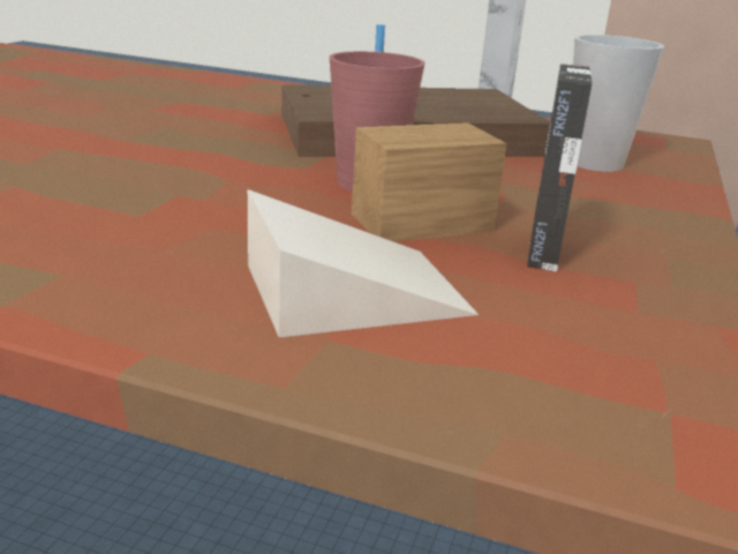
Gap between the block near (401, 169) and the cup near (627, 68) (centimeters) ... 15
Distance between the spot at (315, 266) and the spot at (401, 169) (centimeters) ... 12
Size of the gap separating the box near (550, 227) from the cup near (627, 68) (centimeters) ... 16
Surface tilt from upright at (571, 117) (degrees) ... 0
